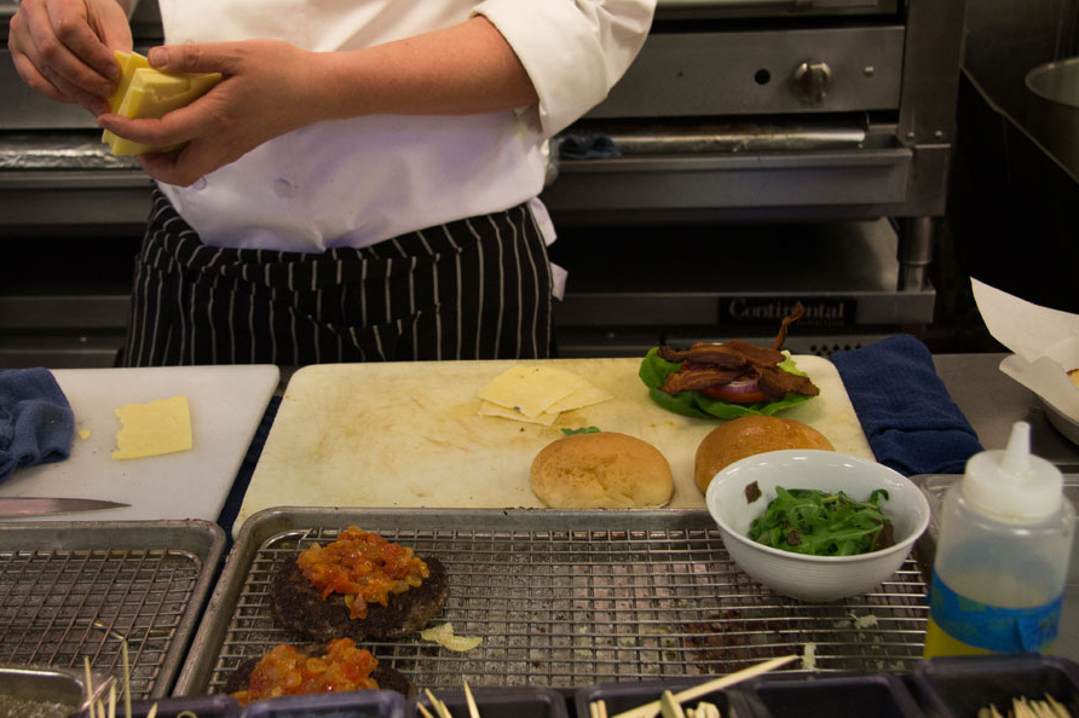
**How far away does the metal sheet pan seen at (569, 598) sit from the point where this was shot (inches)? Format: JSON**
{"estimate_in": 40}

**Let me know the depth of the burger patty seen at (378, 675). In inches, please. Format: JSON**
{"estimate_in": 38}

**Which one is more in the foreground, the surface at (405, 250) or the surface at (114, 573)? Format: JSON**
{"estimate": "surface at (114, 573)"}

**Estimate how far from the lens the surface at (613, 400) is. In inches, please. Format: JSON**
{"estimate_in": 52}

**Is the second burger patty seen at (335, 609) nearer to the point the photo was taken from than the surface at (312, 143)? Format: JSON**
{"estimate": true}

